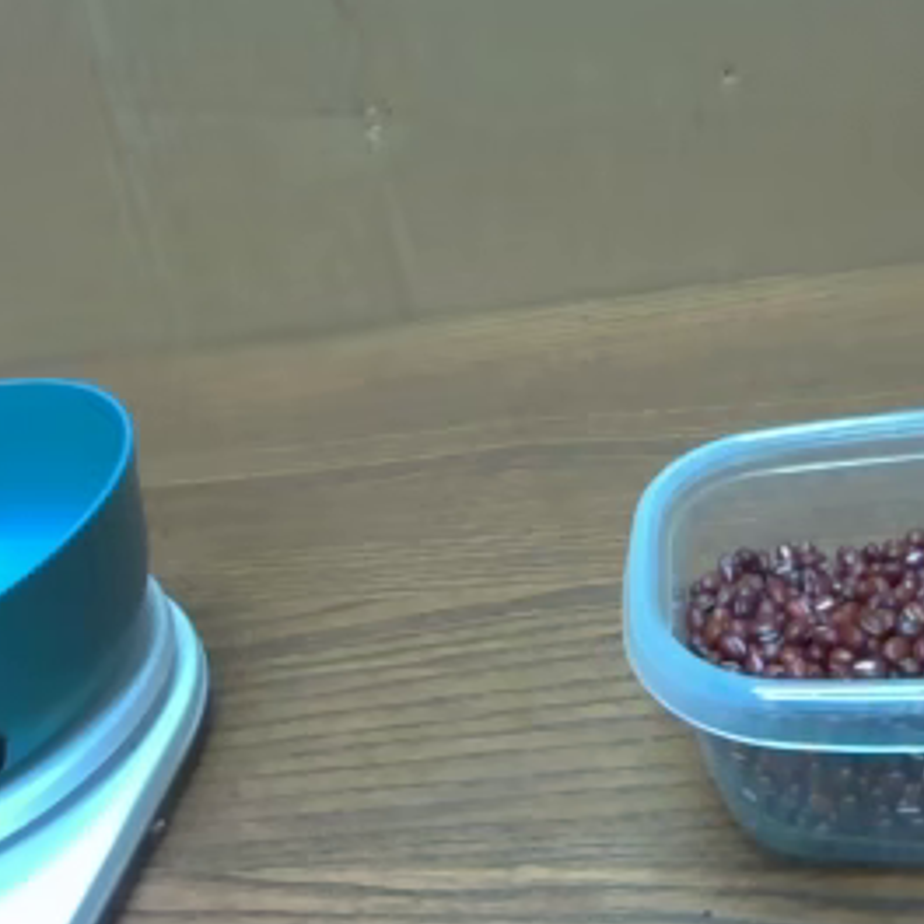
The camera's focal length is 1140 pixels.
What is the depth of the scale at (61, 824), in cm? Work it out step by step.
True span ≈ 4.0 cm
Edge pixels: (27, 763), (145, 838)
Span in the image = √((145 - 27)² + (838 - 763)²) = 140 px
Distance from the camera = focal length · true span / span in the image = 1140 · 4.0 / 140 = 32.6 cm
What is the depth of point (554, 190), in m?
0.621
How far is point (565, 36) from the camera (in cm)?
58.7
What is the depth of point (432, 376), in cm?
58.9
